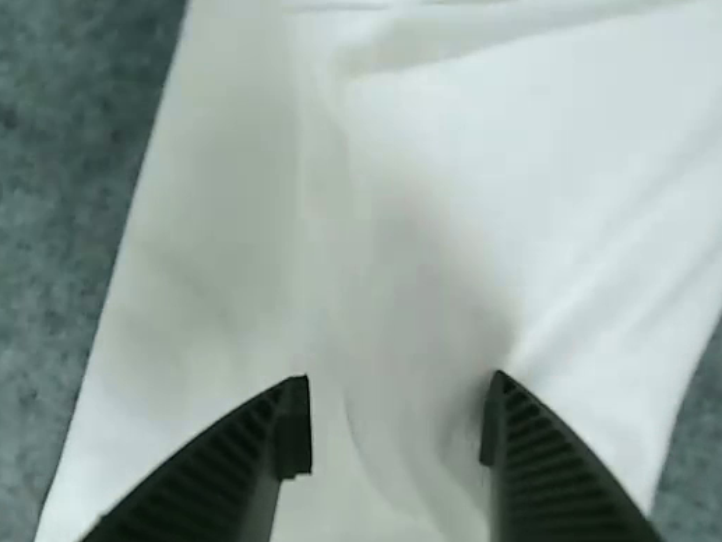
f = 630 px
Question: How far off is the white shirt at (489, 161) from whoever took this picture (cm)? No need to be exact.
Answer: 14

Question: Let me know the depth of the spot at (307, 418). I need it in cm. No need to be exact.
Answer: 12

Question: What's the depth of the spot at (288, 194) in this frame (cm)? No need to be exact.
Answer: 14

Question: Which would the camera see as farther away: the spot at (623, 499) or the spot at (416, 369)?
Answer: spot at (416, 369)

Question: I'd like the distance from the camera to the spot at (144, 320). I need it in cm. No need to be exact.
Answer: 15

